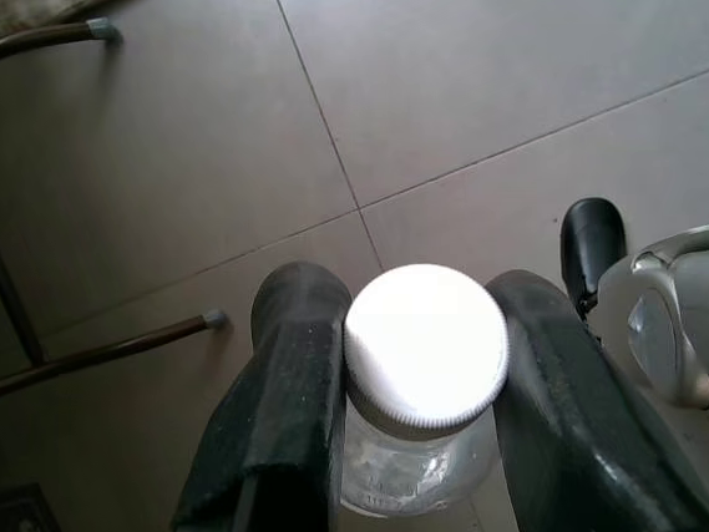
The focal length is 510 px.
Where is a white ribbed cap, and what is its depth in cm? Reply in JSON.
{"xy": [425, 330], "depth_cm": 8.0}
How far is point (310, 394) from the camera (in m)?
0.061
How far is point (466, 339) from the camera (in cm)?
8.0
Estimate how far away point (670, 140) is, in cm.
59.1
